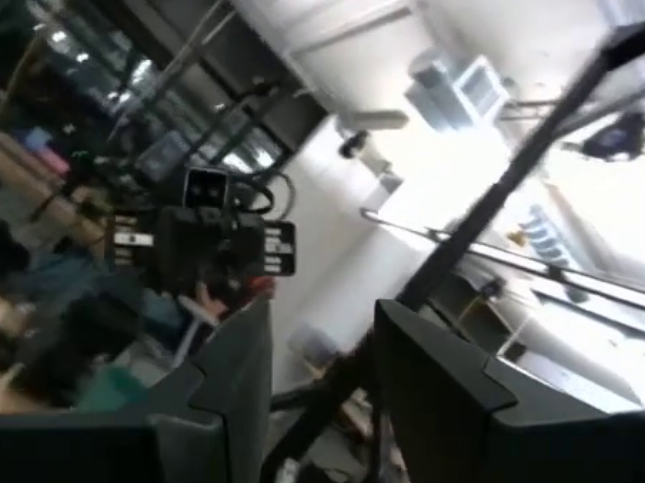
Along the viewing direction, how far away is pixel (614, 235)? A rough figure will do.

approx. 3.4 m

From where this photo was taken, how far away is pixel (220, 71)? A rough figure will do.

approx. 4.7 m

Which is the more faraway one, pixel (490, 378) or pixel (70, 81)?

pixel (70, 81)

